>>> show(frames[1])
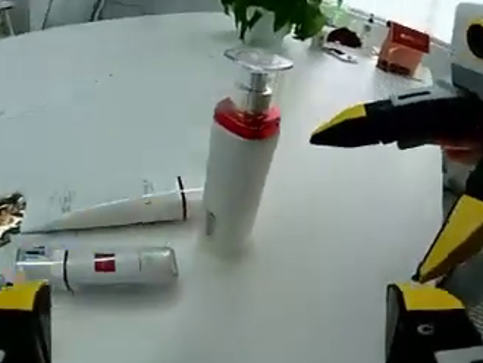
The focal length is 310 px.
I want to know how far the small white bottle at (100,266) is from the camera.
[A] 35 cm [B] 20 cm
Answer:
B
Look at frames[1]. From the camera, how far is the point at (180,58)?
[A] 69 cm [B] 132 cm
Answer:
A
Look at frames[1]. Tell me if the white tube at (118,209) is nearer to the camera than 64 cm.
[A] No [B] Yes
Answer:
B
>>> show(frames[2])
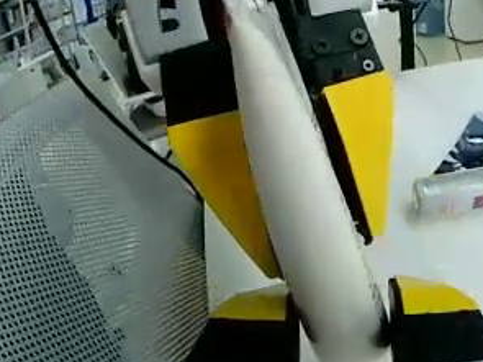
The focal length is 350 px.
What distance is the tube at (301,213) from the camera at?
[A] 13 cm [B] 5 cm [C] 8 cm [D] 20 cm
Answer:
C
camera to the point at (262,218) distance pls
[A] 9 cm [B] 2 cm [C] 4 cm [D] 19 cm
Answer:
A
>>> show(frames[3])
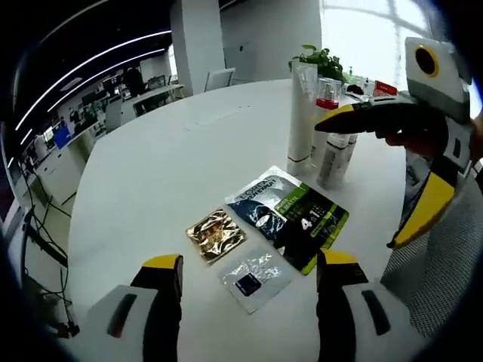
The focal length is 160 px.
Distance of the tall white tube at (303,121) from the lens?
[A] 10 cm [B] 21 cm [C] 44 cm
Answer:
B
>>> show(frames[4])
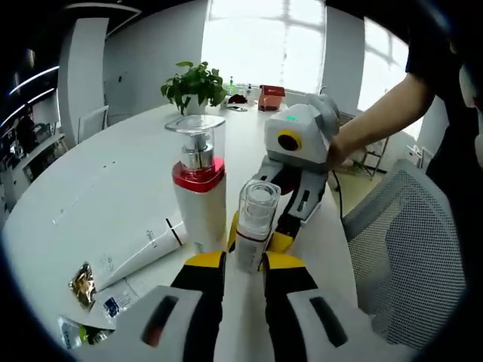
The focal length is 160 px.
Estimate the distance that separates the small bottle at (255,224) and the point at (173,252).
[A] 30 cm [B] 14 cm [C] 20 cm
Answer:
B
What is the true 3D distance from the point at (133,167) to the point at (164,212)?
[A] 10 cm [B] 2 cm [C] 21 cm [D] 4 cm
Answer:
C
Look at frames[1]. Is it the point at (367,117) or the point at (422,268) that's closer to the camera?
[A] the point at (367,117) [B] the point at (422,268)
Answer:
B
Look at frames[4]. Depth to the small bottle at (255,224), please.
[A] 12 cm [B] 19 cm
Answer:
A
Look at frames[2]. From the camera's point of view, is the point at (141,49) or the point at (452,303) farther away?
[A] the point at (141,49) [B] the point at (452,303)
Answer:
A
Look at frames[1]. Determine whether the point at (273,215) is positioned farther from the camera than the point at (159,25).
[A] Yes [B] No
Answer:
B
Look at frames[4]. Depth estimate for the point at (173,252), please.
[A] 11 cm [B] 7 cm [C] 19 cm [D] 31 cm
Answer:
C
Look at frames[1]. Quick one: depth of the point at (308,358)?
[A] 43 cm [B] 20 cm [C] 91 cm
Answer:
B
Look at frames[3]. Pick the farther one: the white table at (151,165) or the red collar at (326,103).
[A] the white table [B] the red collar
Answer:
A
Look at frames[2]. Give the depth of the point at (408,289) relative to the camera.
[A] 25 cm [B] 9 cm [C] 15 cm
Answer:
B
